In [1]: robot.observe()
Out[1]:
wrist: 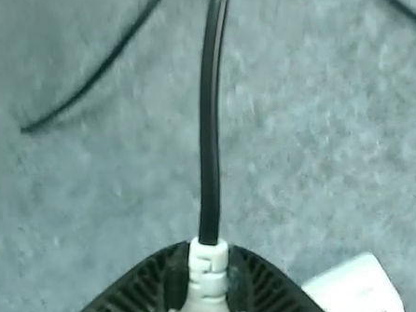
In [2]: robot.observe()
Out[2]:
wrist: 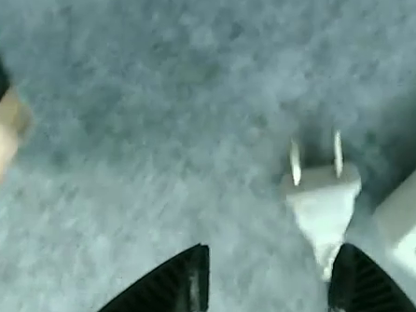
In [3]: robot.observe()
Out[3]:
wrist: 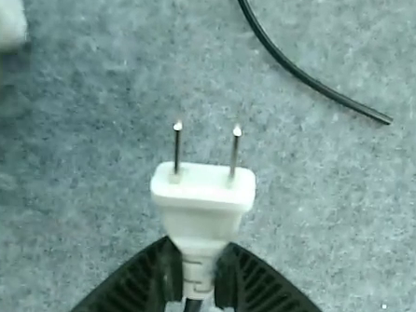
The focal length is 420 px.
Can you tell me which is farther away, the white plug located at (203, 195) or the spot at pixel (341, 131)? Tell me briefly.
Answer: Probably the spot at pixel (341, 131).
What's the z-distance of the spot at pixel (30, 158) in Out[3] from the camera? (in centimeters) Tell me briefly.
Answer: Depth: 17.7 cm.
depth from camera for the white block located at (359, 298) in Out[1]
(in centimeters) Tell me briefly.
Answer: 17.8 cm or so.
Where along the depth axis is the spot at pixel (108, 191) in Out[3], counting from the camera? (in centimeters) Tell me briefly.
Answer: 17.7 cm from the camera.
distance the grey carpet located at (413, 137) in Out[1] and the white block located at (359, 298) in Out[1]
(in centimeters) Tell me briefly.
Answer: Just about 7.3 cm.
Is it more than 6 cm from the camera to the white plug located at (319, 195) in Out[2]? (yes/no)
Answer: yes
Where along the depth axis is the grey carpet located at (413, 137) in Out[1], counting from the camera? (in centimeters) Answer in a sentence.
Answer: It's about 17.4 cm away.
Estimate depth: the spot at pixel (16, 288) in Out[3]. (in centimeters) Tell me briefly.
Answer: About 17.8 cm.
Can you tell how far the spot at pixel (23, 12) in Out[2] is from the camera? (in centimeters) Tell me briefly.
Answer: 12.8 cm.
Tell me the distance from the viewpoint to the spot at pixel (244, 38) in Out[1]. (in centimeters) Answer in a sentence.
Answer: It's about 18.9 cm away.
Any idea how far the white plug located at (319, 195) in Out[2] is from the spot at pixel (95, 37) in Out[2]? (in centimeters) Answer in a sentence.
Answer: I'd say 8.6 cm.
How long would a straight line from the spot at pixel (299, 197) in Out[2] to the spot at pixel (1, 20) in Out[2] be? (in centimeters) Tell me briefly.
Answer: Just about 10.6 cm.
